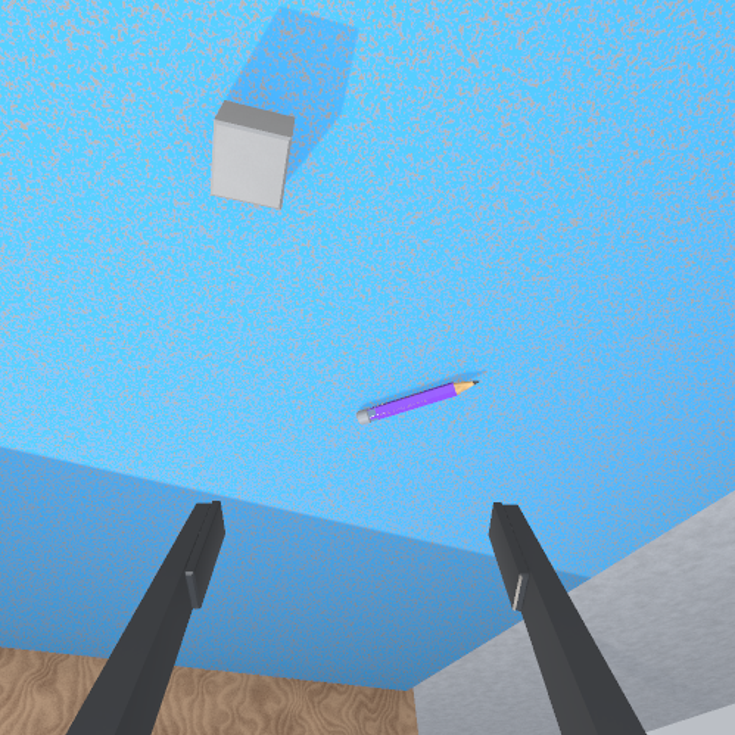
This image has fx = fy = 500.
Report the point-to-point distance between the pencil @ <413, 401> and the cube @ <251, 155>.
19.2 cm
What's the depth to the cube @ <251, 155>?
21.1 cm
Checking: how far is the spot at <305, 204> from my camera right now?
25.8 cm
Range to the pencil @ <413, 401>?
34.5 cm
